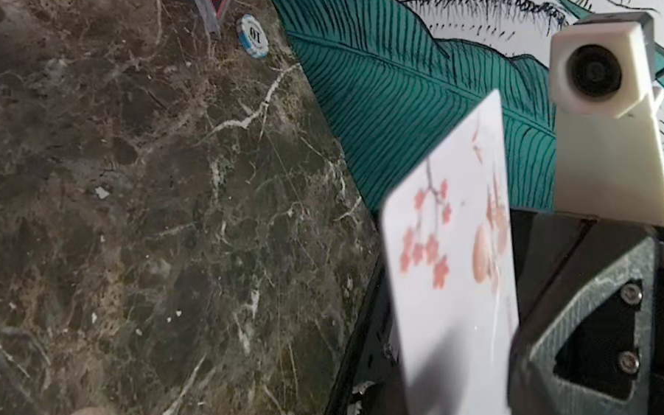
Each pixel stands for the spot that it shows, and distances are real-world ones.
Operator: I'm wondering how far point (182, 86) is from point (285, 110).
Robot: 142 mm
Operator: I'm wondering how far point (81, 68) is from point (350, 407).
Robot: 308 mm
Operator: I'm wondering how far point (21, 178) is from point (637, 359).
Robot: 277 mm
Operator: What is the distance between the camera and point (182, 86)?
Robot: 392 mm
